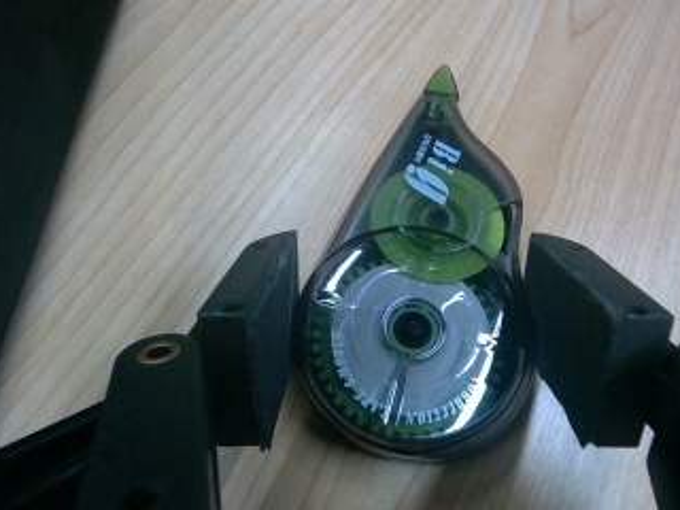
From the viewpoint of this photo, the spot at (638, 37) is 6 inches away.
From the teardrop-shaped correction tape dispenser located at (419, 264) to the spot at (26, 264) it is 4 inches.
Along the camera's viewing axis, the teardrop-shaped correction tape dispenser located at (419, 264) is 3 inches out.
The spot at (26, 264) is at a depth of 4 inches.
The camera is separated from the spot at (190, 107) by 6 inches.
